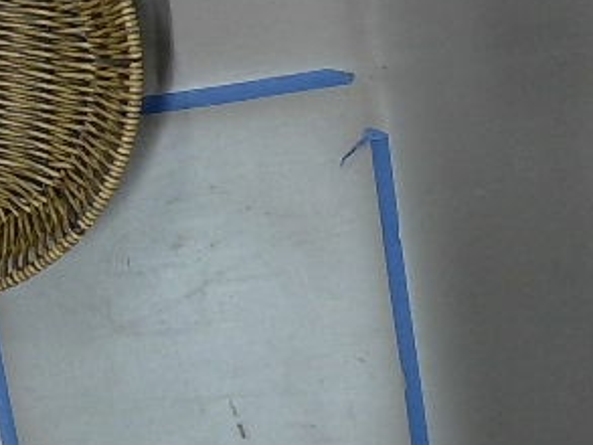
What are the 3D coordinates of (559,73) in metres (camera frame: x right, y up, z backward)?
(0.139, 0.079, -0.491)

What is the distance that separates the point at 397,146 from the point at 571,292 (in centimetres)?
12.4

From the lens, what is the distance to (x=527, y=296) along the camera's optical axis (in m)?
0.511

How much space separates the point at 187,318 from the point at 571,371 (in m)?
0.215

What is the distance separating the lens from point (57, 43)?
0.497 metres

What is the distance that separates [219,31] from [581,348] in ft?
0.861

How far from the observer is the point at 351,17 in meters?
0.494

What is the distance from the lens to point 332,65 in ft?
1.635

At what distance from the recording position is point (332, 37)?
496 mm

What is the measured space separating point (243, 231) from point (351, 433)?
130 mm

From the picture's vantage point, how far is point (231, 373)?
52.9 cm

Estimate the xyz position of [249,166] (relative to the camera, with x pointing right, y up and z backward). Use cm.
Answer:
(-2.5, 3.0, -51.0)

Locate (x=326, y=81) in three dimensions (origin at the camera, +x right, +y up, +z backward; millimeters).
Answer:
(16, 76, -500)

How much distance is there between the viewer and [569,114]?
494 mm

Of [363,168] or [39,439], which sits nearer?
[363,168]

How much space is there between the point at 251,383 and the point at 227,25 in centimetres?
19.9

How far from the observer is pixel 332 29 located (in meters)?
0.495

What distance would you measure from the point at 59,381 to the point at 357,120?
22.4cm

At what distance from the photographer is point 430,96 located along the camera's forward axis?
0.497 m

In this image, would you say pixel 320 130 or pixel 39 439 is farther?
pixel 39 439
